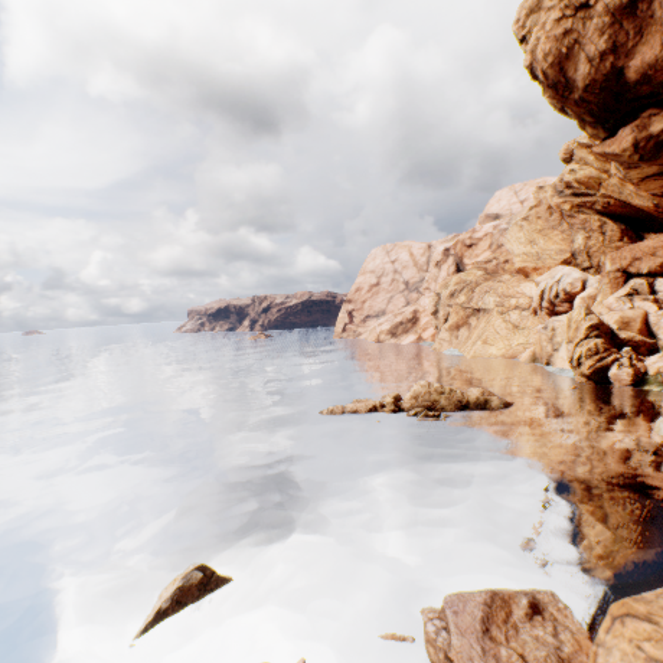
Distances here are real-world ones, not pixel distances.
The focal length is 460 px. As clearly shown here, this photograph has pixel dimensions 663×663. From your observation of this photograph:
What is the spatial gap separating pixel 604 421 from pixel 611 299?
84.1 feet

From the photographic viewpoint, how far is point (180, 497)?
85.0 ft

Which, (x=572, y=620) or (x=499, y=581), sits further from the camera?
(x=499, y=581)

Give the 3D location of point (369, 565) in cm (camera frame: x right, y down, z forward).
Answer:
(146, 929, 1868)

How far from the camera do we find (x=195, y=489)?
88.6 feet

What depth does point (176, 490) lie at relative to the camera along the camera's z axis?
26930mm

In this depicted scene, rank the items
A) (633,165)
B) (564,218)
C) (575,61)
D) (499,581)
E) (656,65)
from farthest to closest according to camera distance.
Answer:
(564,218) → (633,165) → (575,61) → (656,65) → (499,581)

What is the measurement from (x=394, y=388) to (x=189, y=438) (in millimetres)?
25477

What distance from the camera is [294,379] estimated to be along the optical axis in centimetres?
6444

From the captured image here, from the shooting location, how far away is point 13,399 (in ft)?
196

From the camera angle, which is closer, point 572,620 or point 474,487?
point 572,620

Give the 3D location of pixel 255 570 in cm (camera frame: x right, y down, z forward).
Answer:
(-309, 955, 1862)

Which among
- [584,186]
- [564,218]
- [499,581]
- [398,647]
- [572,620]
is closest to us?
[572,620]

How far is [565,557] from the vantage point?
18834mm

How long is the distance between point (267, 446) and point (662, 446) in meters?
26.4

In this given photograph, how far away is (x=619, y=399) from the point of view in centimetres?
4377

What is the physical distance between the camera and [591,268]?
236 ft

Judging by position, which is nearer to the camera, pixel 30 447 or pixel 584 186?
pixel 30 447

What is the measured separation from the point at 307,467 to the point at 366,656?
53.0ft

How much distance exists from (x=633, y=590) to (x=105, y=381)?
73.1m

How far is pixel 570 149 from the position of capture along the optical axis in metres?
68.0

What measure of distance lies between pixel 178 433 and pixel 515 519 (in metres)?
28.0

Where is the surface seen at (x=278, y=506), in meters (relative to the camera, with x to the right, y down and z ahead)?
(-2.83, 9.16, 24.32)
